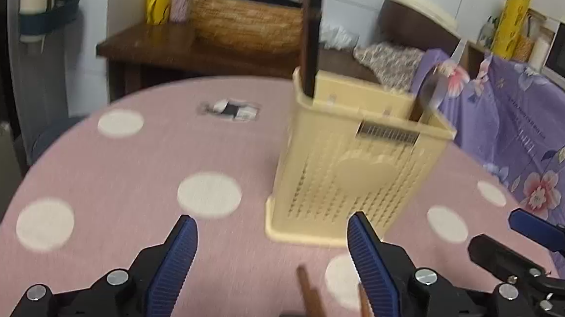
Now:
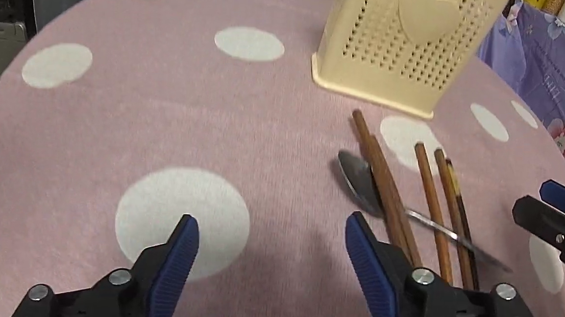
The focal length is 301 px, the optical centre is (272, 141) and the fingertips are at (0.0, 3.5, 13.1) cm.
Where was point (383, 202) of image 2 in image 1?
out of view
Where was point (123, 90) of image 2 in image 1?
[103, 260]
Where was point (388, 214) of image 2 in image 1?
out of view
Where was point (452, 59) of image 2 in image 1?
[396, 199]
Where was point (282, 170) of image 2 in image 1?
out of view
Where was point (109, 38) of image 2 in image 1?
[85, 195]
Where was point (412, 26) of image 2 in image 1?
[350, 185]
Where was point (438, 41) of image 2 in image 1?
[379, 190]
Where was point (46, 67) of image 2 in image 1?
[37, 227]
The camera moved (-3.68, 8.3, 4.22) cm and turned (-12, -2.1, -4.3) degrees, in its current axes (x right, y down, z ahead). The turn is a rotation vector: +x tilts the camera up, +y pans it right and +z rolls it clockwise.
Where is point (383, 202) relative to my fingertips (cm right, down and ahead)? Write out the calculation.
Match in image 1: out of view, so can't triangulate
Estimated depth ≈ 17.8 cm
Right of the camera ≈ 7.0 cm
Down from the camera ≈ 3.9 cm
Offset = (right, down, depth) - fingertips = (7.0, 3.9, 17.8) - (0.0, 3.5, 13.1) = (7.0, 0.4, 4.7) cm
Would the fingertips close on that exact spot? no
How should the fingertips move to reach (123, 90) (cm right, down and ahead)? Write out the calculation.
Match in image 1: (103, 260)
Lens distortion: too large to triangulate
Estimated depth ≈ 20.1 cm
Right of the camera ≈ -11.1 cm
Down from the camera ≈ -3.7 cm
Offset = (right, down, depth) - fingertips = (-11.1, -3.7, 20.1) - (0.0, 3.5, 13.1) = (-11.1, -7.2, 7.0) cm
Would the fingertips close on that exact spot? no
